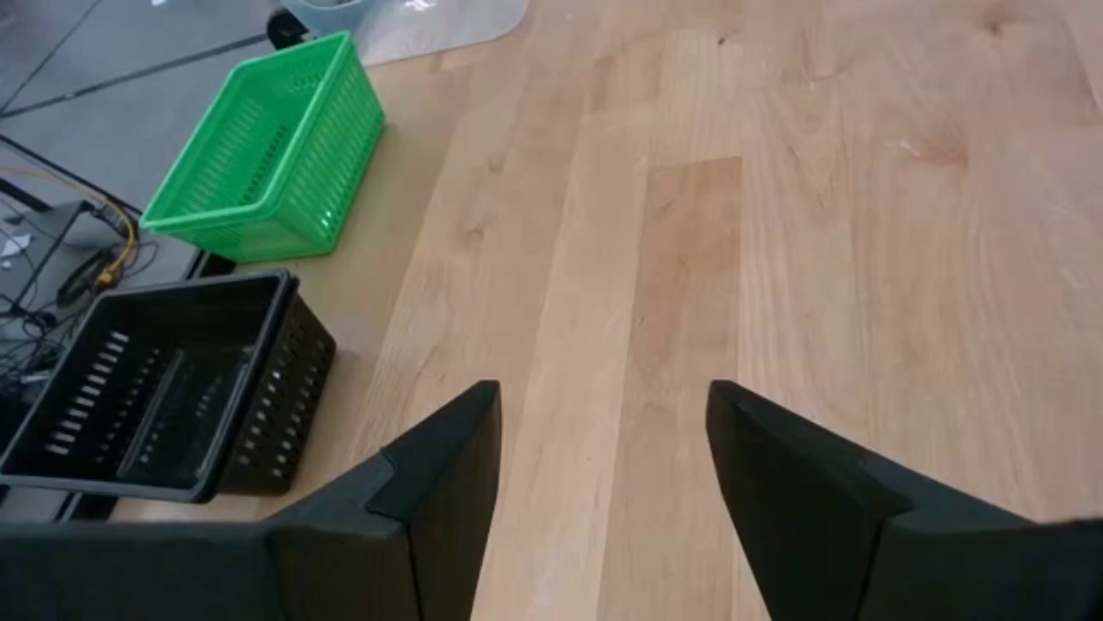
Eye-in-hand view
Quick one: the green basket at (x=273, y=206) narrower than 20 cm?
yes
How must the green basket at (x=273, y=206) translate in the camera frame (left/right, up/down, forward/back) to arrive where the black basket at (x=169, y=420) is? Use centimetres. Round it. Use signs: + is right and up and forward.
-7, -12, 2
